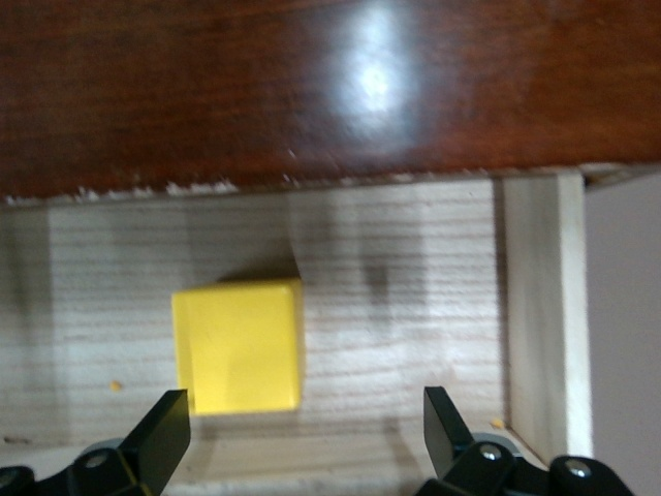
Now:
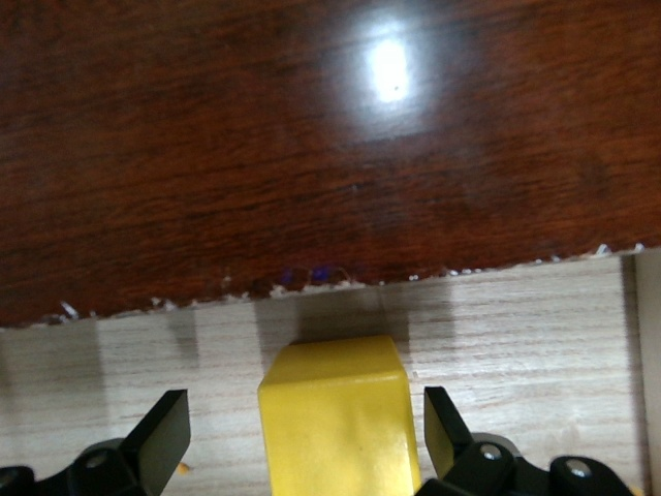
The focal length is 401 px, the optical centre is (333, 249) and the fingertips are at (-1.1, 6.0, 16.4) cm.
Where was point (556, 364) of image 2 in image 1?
[438, 311]
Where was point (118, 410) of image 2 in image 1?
[62, 330]
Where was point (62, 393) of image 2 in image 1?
[13, 313]
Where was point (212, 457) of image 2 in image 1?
[142, 377]
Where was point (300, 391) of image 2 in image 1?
[206, 298]
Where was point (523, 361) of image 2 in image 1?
[410, 307]
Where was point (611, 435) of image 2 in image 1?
[481, 374]
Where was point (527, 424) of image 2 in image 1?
[412, 362]
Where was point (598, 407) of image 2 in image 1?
[471, 350]
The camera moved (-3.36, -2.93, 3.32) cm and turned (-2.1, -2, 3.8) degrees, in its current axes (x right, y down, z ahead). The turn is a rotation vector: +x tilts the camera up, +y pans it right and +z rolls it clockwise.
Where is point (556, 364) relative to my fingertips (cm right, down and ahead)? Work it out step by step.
In image 1: (438, 311)
Lens distortion: small
Corrected for the turn = (438, 311) rotated by (2.1, 2, -3.8) degrees = (456, 289)
Parallax in x = 456 - 556 = -100 px
Pixels from centre = 456 - 333 = 123 px
Depth = (focal length * move right - pixels from centre * move ahead) / parallax = (401 * (-3.36) - 123 * 3.32) / (-100) = (-1347.36 - 408.36) / (-100) = -1755.72 / (-100) = 17.6 cm
Right of the camera = (x - centre x) * depth / focal length = (556 - 333) * 17.6 / 401 = 9.8 cm
Down from the camera = (y - centre y) * depth / focal length = (364 - 249) * 17.6 / 401 = 5.0 cm
From the fingertips = (right, down, depth) - fingertips = (9.8, 5.0, 17.6) - (-1.1, 6.0, 16.4) = (10.9, -1.0, 1.2) cm
Would the fingertips close on that exact spot? no
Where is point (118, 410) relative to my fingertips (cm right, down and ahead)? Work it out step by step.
In image 1: (62, 330)
Lens distortion: small
Corrected for the turn = (62, 330) rotated by (2.1, 2, -3.8) degrees = (89, 330)
Parallax in y = 330 - 410 = -80 px
Pixels from centre = 330 - 249 = 81 px
Depth = (focal length * move down - pixels from centre * move ahead) / parallax = (401 * (-2.93) - 81 * 3.32) / (-80) = (-1174.93 - 268.92) / (-80) = -1443.85 / (-80) = 18.0 cm
Right of the camera ≈ -9.8 cm
Down from the camera ≈ 7.3 cm
From the fingertips = (right, down, depth) - fingertips = (-9.8, 7.3, 18.0) - (-1.1, 6.0, 16.4) = (-8.7, 1.3, 1.6) cm
Would the fingertips close on that exact spot? no
